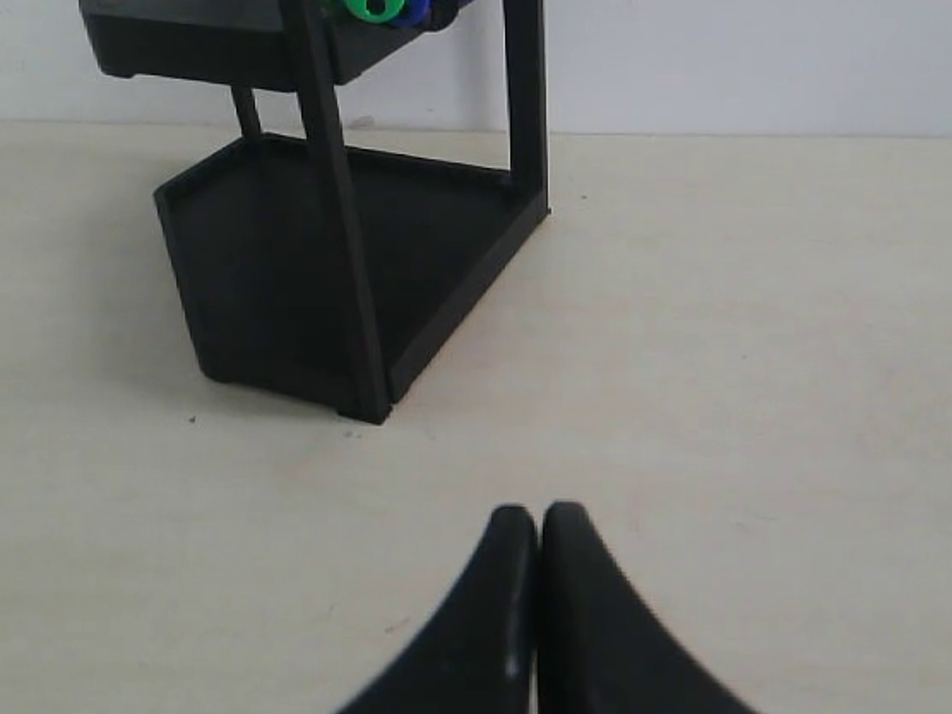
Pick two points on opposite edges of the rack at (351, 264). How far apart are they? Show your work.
Actual size ≈ 25.3 cm
Edge pixels: (156, 193), (547, 193)
Size in pixels = 547 - 156 = 391 px
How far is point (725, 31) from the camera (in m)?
0.620
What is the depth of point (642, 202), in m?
0.577
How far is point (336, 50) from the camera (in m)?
0.306
